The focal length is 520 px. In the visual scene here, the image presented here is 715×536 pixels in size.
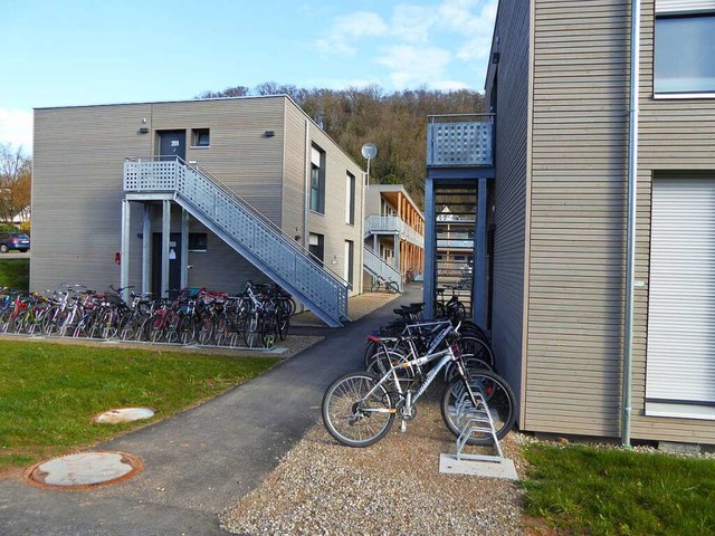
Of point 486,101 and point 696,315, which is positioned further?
point 486,101

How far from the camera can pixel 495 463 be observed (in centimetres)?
445

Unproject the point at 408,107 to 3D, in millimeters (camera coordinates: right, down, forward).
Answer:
(5571, -17570, 56500)

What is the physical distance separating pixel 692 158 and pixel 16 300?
12.9m

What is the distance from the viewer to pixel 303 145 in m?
16.8

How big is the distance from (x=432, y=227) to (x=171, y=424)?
6158 mm

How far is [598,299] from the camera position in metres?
5.12

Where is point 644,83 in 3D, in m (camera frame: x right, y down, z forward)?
(2.82, -1.82, 5.08)

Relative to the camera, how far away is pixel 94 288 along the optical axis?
16.2 meters

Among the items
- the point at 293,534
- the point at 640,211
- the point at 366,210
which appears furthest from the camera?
the point at 366,210

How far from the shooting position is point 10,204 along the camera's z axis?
131ft

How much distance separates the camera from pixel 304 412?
6.04 metres

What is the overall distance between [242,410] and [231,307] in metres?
4.87

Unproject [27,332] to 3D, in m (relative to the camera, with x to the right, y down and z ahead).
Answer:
(-7.26, 1.41, 11.34)

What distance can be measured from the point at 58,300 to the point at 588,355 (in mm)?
10948

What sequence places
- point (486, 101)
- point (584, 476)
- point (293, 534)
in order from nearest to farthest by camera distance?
1. point (293, 534)
2. point (584, 476)
3. point (486, 101)

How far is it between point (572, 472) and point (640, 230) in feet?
7.91

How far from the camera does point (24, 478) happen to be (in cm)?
403

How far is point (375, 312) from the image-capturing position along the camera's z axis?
1761 cm

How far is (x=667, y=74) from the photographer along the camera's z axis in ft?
16.8

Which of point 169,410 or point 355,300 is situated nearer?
point 169,410

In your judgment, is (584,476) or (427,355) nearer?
(584,476)

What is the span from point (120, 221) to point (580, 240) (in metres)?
14.5
